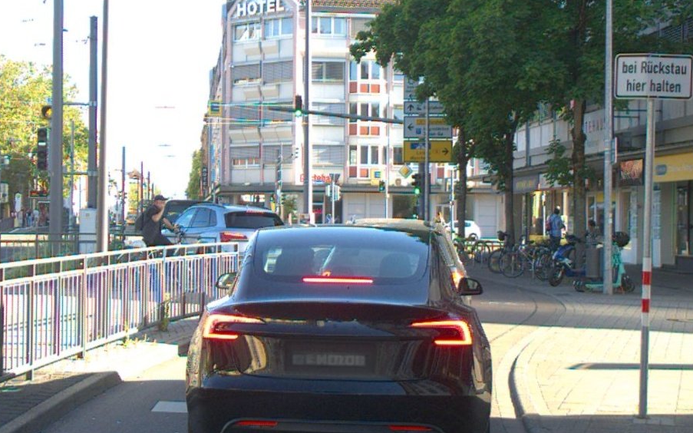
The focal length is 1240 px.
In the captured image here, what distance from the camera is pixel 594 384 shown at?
11441mm

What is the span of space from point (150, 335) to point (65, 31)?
1939 cm

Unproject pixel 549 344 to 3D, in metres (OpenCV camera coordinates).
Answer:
(2.42, 1.46, 15.06)

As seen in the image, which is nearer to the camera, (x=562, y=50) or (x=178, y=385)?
(x=178, y=385)

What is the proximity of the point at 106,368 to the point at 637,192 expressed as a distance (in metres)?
30.5

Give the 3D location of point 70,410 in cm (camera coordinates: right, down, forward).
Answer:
(-209, 139, 923)

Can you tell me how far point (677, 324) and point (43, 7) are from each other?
53.1ft

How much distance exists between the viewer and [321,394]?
686 centimetres

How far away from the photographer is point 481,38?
91.9 ft

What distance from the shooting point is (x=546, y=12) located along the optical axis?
95.5ft

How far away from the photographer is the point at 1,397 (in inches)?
361

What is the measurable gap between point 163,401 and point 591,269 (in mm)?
18178

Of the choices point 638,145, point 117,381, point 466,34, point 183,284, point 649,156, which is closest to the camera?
point 117,381

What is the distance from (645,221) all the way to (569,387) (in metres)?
28.9

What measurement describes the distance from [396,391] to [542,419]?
300 cm

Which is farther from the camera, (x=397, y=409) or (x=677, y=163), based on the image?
(x=677, y=163)

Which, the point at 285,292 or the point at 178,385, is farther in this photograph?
the point at 178,385

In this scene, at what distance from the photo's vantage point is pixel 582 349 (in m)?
14.6

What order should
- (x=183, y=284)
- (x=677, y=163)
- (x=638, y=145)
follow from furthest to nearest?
1. (x=638, y=145)
2. (x=677, y=163)
3. (x=183, y=284)

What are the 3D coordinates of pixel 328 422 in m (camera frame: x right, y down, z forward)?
(-0.10, 1.07, 6.77)

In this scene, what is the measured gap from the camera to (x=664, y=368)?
12884mm

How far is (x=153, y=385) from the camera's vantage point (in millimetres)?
10903

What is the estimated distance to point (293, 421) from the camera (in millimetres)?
6863
